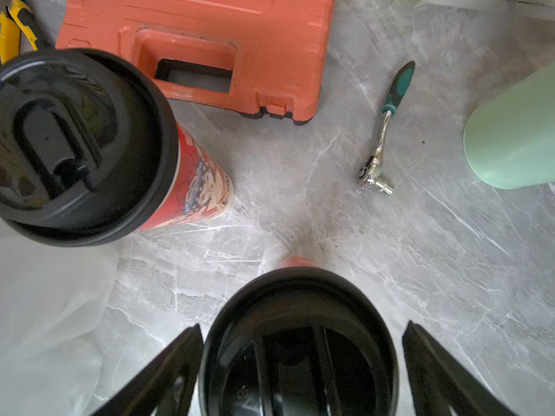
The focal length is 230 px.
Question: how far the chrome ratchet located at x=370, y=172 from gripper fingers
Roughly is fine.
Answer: 20 cm

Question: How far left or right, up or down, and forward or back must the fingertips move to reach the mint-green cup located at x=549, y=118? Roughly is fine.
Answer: 20 cm to the right, then 6 cm up, then 14 cm forward

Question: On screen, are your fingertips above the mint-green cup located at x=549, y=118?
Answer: no

